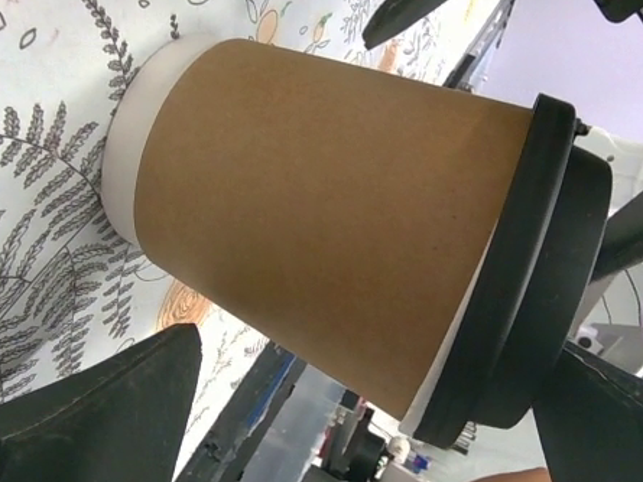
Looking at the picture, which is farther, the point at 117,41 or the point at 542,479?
the point at 542,479

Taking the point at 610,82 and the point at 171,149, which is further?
the point at 610,82

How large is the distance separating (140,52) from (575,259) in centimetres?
10.5

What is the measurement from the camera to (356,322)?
0.368ft

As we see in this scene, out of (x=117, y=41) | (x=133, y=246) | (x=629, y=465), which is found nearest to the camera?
(x=629, y=465)

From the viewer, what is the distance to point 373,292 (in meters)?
0.108

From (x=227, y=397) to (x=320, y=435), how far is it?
1.806 feet

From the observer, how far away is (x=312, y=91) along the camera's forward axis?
0.124 meters

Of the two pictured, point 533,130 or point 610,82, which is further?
point 610,82

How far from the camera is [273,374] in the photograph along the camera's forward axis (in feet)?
1.267

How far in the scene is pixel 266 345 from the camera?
34.7cm

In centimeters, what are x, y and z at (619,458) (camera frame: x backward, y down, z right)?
(-8.8, 3.6, 4.9)

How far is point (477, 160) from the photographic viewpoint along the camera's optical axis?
0.105 meters

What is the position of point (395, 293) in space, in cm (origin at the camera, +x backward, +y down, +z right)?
(-10.6, 1.0, 1.4)

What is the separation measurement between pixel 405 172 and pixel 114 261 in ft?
0.294

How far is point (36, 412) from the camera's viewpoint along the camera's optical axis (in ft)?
0.290

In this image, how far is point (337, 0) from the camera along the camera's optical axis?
22.6cm

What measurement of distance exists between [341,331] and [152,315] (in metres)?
0.097

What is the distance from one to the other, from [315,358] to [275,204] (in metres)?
0.037

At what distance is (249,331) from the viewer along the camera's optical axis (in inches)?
11.58

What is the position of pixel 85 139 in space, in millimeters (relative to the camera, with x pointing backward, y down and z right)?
(-130, -22, -52)

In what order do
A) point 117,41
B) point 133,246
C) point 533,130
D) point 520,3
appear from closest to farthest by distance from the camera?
1. point 533,130
2. point 117,41
3. point 133,246
4. point 520,3
